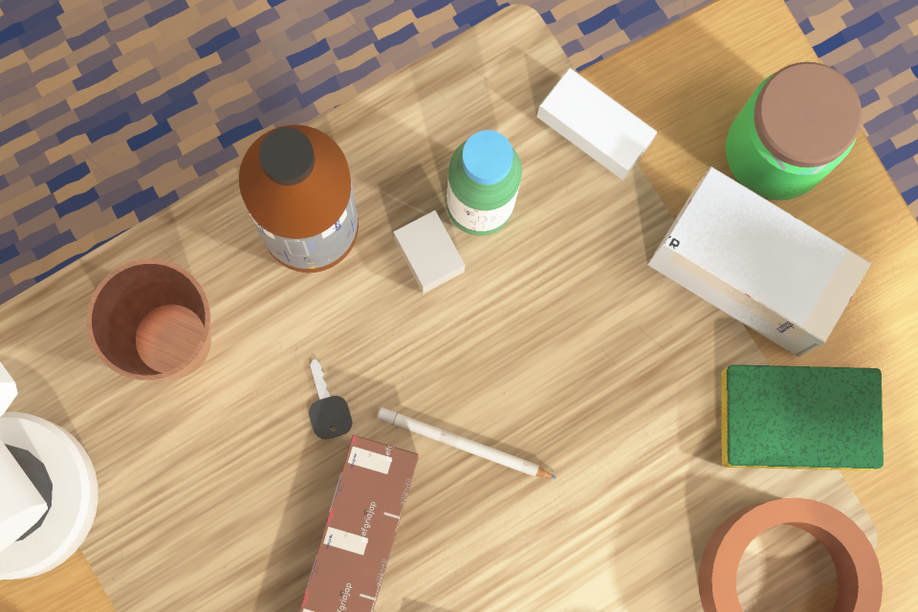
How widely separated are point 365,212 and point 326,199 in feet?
0.474

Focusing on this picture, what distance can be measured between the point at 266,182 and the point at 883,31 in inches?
48.36

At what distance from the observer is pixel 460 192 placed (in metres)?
0.953

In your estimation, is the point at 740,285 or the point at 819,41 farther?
the point at 819,41

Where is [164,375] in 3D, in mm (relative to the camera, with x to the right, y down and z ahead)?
(-176, 42, 932)

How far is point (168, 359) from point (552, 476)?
0.859 feet

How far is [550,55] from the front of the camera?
3.486ft

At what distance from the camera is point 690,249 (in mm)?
972

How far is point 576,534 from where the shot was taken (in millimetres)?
1010

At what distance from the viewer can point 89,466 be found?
99.3 cm

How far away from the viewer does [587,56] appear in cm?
188.9

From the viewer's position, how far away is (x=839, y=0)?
1.909 meters

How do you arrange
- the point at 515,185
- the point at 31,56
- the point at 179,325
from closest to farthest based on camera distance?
the point at 515,185 → the point at 179,325 → the point at 31,56

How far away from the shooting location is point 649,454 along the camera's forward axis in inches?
40.15

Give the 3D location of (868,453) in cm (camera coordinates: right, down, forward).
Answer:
(26.2, 9.5, 99.7)

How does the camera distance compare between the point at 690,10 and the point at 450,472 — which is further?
the point at 690,10

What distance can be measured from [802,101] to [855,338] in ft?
0.569
